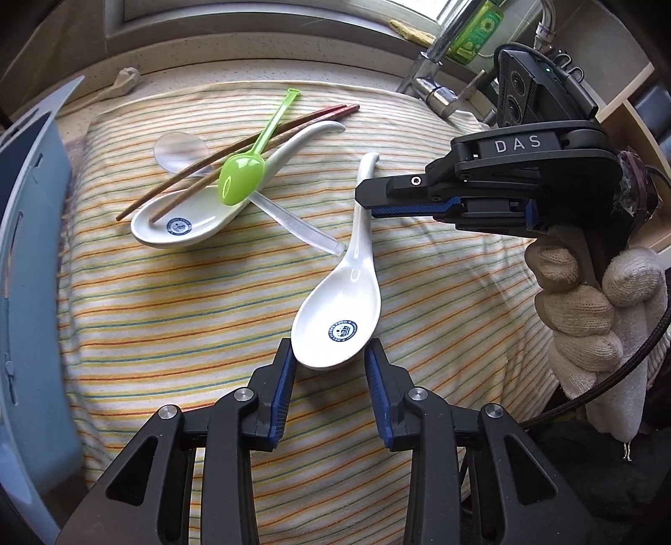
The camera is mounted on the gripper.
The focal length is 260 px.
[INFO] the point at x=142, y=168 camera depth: 0.130 m.
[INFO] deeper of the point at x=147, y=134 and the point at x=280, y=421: The point at x=147, y=134.
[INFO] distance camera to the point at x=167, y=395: 0.093 m.
